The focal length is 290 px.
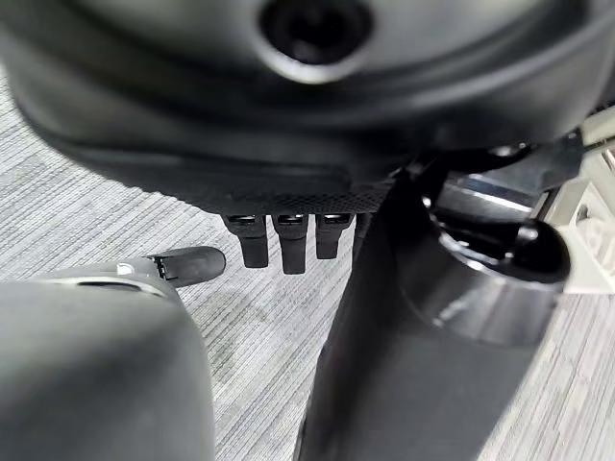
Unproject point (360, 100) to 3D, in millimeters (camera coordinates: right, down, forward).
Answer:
(7, -26, 52)

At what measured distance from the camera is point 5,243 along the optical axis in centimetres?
46.7

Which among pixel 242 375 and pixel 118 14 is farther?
pixel 242 375

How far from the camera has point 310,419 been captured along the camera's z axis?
0.287 feet

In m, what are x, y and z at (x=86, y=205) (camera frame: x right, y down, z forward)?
(-0.415, -0.066, 0.511)

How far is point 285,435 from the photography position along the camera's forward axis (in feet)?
1.818

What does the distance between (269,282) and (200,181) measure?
53.9 cm

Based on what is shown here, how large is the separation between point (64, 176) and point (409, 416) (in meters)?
0.656

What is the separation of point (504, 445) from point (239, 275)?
736 millimetres

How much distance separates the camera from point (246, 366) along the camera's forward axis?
55.6 cm

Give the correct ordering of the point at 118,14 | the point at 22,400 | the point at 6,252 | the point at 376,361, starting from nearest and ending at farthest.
the point at 118,14 → the point at 376,361 → the point at 22,400 → the point at 6,252

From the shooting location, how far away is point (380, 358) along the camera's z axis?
0.064 m

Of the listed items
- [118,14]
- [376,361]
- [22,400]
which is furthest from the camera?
[22,400]

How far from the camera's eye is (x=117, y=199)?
1.729 ft

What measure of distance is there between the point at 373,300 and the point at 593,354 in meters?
1.161

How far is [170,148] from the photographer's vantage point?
60 millimetres

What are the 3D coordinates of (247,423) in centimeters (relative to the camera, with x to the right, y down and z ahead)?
(-13.9, 33.3, 53.8)

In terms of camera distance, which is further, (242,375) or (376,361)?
(242,375)

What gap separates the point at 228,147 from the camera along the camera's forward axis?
0.197 feet

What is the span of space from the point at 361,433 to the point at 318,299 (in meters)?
0.557

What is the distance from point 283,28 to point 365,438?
0.279 feet

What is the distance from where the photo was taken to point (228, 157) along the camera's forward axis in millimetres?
62

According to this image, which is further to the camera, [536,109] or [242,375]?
[242,375]
